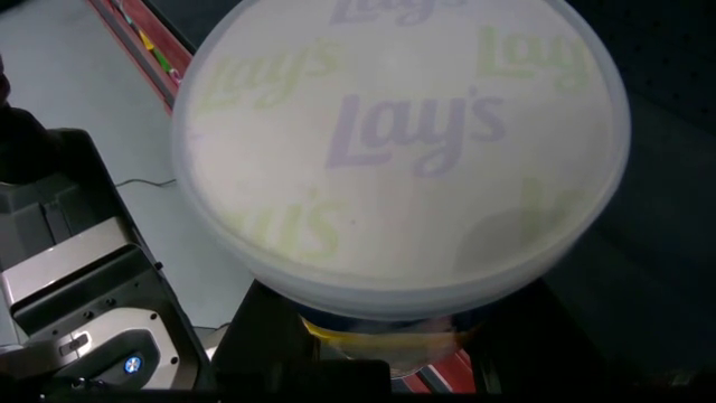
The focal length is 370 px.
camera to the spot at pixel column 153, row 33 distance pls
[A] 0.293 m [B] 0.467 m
[B]
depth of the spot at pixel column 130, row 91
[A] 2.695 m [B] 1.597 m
[B]
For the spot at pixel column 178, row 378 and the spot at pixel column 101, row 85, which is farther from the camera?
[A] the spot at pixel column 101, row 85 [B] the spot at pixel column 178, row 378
[A]
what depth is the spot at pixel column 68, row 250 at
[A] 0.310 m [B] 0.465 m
[B]
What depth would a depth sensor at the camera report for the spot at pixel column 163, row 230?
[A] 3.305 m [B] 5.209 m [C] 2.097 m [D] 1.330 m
[D]
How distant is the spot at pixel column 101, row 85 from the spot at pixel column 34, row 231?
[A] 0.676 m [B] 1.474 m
[B]
